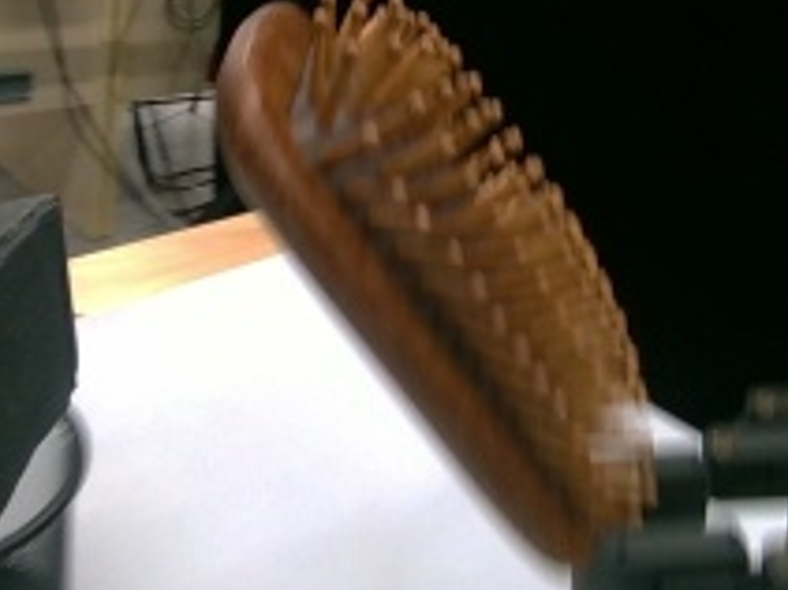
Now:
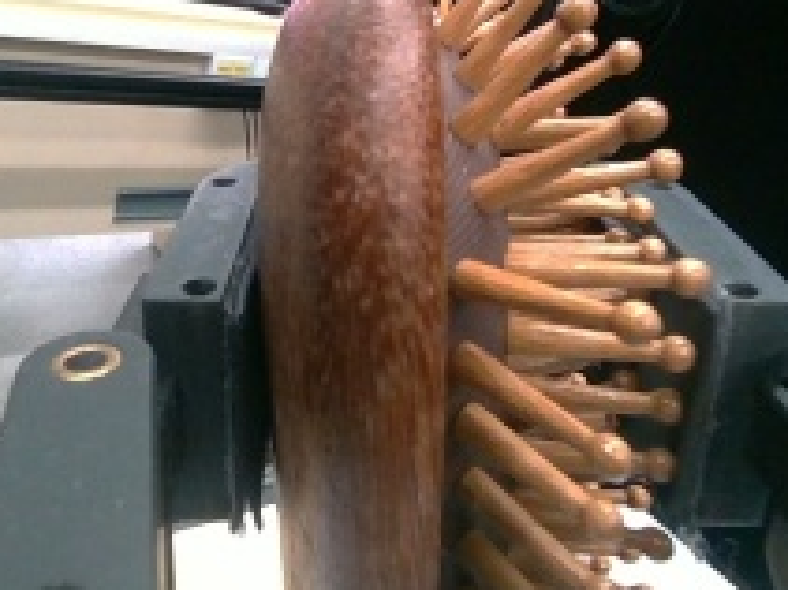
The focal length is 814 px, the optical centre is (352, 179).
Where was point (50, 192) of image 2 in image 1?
out of view
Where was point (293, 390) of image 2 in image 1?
on the gripper
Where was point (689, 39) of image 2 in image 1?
out of view
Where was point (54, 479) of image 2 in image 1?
on the gripper
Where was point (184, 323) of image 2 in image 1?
on the gripper
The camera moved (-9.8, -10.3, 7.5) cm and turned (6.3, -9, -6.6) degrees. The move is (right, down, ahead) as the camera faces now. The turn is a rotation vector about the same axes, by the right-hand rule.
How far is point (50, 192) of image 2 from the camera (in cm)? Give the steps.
In image 1: out of view, so can't triangulate
Estimated depth ≈ 137.5 cm
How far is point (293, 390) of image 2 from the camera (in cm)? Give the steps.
In image 1: it moves with the camera, so can't triangulate
Estimated depth ≈ 7.6 cm
